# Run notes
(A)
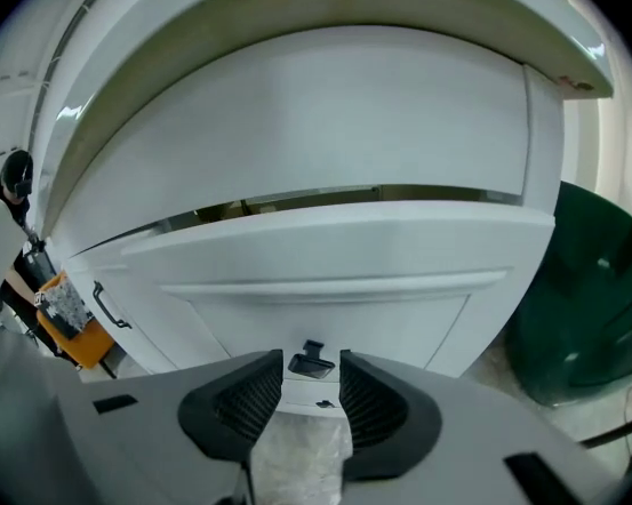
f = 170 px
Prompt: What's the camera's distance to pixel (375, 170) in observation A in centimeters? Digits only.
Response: 8.2

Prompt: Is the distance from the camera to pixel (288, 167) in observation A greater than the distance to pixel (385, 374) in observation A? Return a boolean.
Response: True

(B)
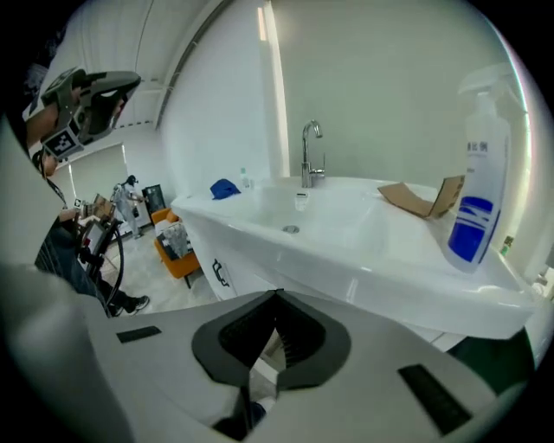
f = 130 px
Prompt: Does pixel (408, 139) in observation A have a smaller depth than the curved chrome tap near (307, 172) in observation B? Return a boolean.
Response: True

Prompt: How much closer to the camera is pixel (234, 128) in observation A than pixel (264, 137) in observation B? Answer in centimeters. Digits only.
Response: 57.5

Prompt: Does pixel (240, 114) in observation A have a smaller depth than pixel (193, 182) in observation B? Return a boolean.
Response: True

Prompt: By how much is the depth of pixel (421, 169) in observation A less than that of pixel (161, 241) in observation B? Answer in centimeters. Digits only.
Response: 69.8

